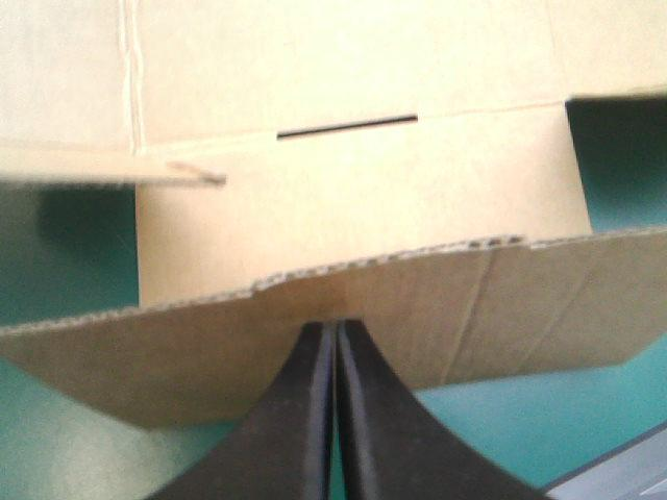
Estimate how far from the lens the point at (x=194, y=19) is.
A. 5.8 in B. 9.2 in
B
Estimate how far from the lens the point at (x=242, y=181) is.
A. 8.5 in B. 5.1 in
A
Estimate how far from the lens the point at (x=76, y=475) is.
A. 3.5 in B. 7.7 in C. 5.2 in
B
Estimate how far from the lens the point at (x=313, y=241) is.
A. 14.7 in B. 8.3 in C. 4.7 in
B
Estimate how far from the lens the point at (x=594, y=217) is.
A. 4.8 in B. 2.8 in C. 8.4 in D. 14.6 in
C
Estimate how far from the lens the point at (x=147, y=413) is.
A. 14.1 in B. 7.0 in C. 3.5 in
B
